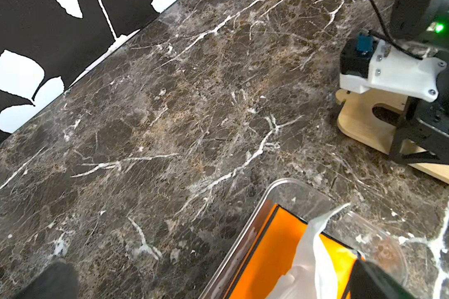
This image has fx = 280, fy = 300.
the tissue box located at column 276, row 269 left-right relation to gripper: Right
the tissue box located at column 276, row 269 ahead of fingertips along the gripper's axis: 10 cm
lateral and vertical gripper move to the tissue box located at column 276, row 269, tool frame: 5 cm right; 13 cm down
